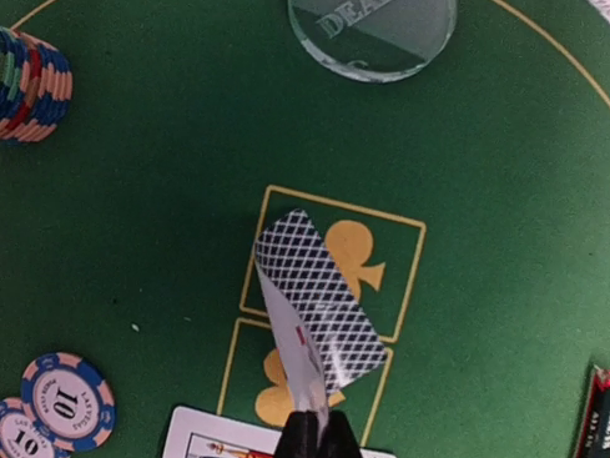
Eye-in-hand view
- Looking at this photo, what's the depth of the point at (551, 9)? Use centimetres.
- The point at (551, 9) has a depth from the camera of 14.2 cm.
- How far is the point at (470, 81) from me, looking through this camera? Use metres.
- The distance between the lens and the point at (470, 81) is 0.141 m.
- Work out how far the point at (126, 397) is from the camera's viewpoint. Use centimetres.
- The point at (126, 397) lies at roughly 13.9 cm from the camera.
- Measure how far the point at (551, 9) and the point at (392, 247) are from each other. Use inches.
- The point at (551, 9) and the point at (392, 247) are 4.9 in apart.
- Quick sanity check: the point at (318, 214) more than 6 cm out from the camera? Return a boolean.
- True
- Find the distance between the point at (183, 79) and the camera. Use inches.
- Looking through the camera, the point at (183, 79) is about 5.3 in away.
